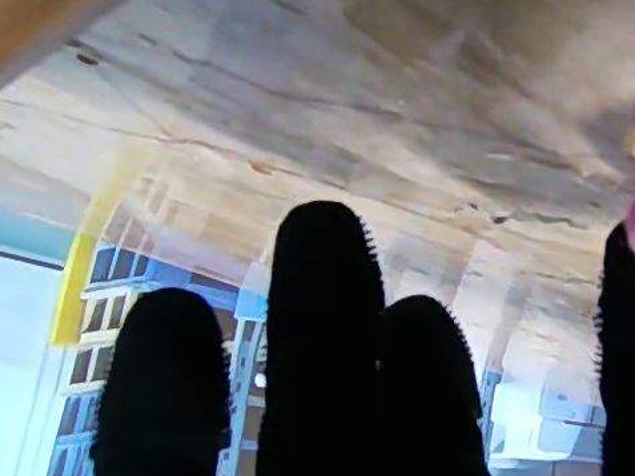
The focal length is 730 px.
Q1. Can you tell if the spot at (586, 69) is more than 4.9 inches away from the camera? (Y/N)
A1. N

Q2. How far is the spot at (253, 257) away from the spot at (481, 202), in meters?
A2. 0.210 meters

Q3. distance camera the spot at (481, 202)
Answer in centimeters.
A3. 15.7 centimeters

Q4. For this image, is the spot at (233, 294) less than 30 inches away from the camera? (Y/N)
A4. Y

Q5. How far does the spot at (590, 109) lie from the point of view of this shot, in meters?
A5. 0.099 meters

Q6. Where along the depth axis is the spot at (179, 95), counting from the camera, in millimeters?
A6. 149 millimeters

